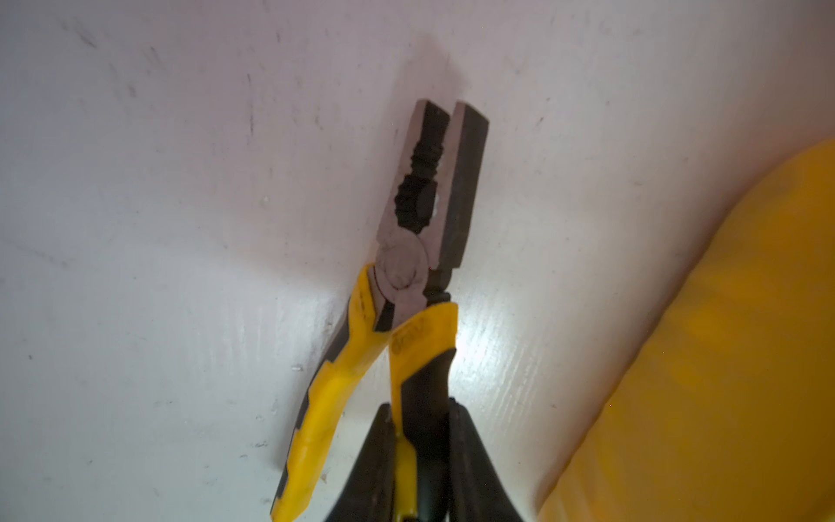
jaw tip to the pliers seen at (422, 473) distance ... 2.3 centimetres
